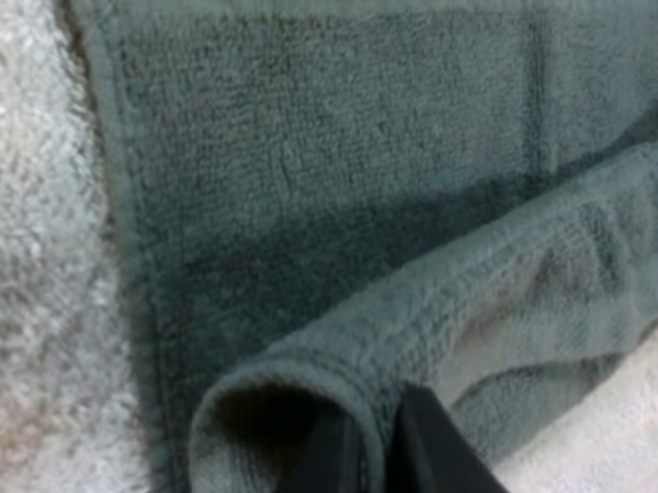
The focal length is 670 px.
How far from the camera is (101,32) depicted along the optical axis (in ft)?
0.397

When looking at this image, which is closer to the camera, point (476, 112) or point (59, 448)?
point (59, 448)

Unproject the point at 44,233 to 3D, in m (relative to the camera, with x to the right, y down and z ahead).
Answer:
(-0.051, -0.002, 0.121)

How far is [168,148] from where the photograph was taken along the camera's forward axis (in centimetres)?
10.0

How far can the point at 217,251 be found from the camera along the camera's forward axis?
0.356 feet

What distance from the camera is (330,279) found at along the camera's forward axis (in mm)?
126

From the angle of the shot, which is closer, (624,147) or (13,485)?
(13,485)

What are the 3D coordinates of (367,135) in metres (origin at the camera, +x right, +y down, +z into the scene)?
(0.007, -0.021, 0.128)

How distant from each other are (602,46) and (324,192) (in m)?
0.102

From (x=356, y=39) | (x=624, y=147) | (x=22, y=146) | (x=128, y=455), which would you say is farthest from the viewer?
(x=624, y=147)

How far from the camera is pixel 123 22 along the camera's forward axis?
0.123 m

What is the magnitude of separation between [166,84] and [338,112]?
34mm

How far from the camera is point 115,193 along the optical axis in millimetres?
125

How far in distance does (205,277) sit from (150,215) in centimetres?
1.3

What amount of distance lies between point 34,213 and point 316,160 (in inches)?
1.98

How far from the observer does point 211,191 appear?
0.348ft

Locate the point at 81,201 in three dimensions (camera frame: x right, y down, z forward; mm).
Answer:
(-45, -8, 125)

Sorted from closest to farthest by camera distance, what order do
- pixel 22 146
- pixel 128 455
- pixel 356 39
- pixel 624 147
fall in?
1. pixel 22 146
2. pixel 128 455
3. pixel 356 39
4. pixel 624 147

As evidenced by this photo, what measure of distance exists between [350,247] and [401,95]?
0.032 meters

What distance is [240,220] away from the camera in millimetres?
111

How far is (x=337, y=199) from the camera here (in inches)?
4.90

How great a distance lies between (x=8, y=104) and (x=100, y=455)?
0.069 m

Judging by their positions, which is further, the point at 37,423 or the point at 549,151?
the point at 549,151
